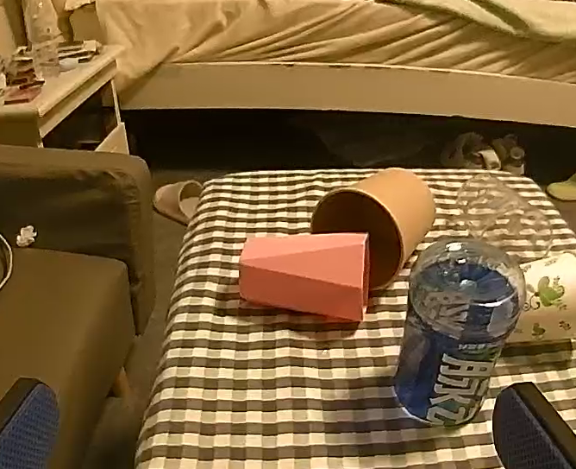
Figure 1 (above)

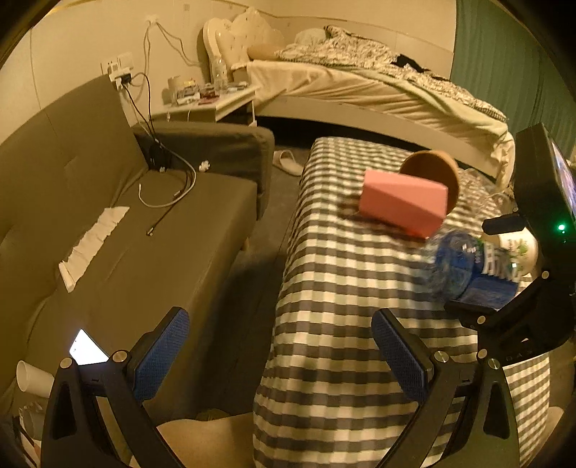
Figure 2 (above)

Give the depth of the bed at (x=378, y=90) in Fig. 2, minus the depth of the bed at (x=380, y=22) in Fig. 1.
-444 millimetres

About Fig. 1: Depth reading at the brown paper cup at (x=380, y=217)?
420 millimetres

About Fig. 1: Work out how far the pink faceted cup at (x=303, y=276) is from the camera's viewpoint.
390 millimetres

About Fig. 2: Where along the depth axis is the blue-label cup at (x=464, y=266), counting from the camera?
134 millimetres

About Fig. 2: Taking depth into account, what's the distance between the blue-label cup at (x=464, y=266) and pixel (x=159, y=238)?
587 millimetres

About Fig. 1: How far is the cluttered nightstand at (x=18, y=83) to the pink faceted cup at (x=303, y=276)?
1008 millimetres

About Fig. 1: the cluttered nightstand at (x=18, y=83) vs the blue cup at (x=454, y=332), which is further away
the cluttered nightstand

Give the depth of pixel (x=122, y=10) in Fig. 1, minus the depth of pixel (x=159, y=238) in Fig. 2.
905 millimetres

